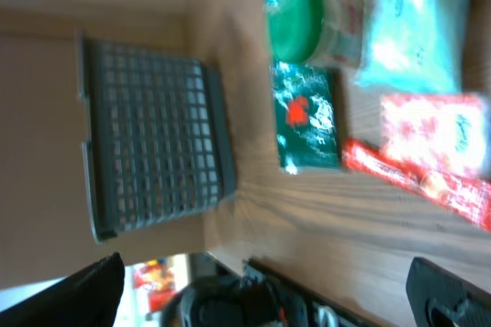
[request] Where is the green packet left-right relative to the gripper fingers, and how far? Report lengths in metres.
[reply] 0.041 meters to the right.
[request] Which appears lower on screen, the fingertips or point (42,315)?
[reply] Point (42,315).
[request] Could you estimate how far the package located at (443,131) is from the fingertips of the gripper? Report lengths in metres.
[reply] 0.166 meters.
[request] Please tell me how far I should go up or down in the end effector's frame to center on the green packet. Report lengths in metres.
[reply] 0.011 meters up.
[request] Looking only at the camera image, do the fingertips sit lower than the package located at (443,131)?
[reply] Yes.
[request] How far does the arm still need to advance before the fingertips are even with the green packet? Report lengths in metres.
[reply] 0.293 meters.
